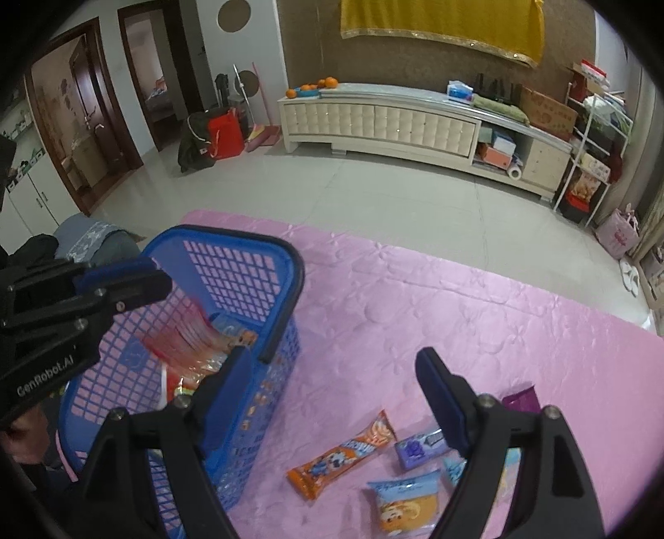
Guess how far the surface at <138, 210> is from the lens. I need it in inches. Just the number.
52.3
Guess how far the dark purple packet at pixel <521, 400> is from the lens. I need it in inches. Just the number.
7.8
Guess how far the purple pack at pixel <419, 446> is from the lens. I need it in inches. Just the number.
7.2
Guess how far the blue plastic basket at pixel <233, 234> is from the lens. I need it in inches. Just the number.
7.8
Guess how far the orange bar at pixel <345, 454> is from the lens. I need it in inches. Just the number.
7.2
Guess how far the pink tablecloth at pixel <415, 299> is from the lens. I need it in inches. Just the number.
11.6
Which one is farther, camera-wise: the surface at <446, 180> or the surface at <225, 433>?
surface at <446, 180>
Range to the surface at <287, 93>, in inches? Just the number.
45.5
